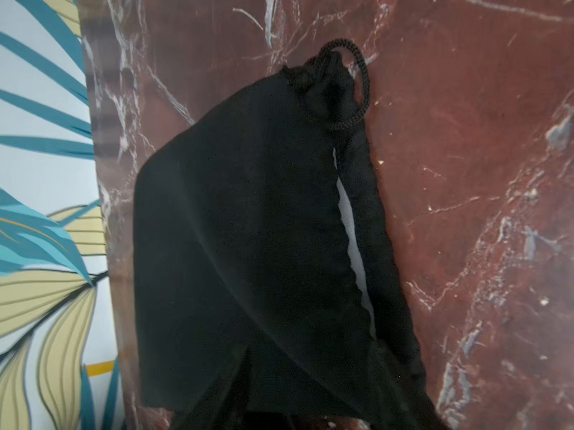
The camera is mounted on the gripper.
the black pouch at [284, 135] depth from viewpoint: 13.1 cm
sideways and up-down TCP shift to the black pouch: 1.3 cm left / 6.5 cm up
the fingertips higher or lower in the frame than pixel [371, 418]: higher
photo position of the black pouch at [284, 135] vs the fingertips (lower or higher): higher
